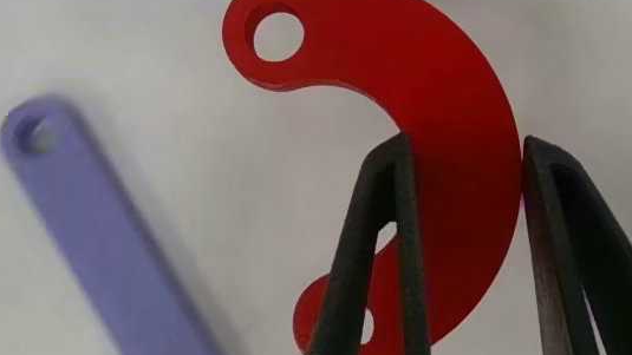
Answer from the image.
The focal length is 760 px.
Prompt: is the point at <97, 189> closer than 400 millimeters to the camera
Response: yes

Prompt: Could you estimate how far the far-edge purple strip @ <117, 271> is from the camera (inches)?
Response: Along the camera's viewing axis, the far-edge purple strip @ <117, 271> is 7.3 inches out.

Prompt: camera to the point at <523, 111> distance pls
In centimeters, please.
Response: In camera coordinates, the point at <523, 111> has a depth of 17.0 centimeters.

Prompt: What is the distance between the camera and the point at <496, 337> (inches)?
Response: From the viewpoint of this photo, the point at <496, 337> is 6.6 inches away.

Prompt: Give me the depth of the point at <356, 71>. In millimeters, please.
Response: The range from the camera to the point at <356, 71> is 130 millimeters.

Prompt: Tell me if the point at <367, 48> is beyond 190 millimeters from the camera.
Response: no

